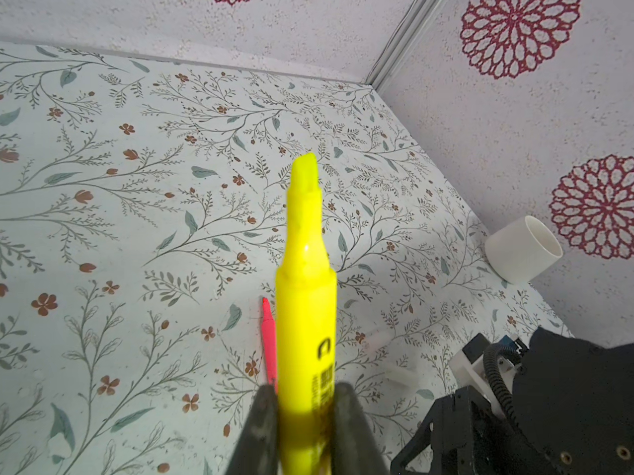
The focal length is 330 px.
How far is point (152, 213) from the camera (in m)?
0.353
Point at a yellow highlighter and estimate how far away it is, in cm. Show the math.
Pixel: (304, 274)
Opposite edges: (277, 333), (335, 333)
Span in pixels = 335 - 277 = 58 px
Real span ≈ 1.4 cm
Depth = focal length × real span / span in pixels = 330 × 1.4 / 58 = 8.0 cm
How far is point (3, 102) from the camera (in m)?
0.348
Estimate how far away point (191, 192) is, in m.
0.392
